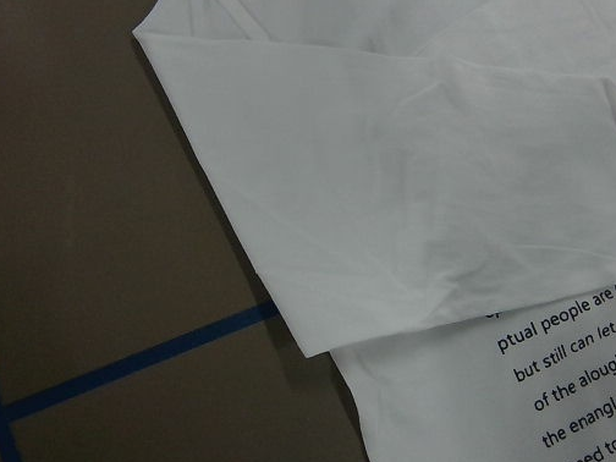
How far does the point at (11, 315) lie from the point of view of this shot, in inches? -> 12.8 in.
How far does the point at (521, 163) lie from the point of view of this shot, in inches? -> 16.0 in.
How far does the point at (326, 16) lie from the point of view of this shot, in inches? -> 16.0 in.
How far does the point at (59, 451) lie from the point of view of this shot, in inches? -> 12.4 in.
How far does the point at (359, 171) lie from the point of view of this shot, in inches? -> 15.1 in.
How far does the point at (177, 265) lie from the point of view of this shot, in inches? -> 13.7 in.
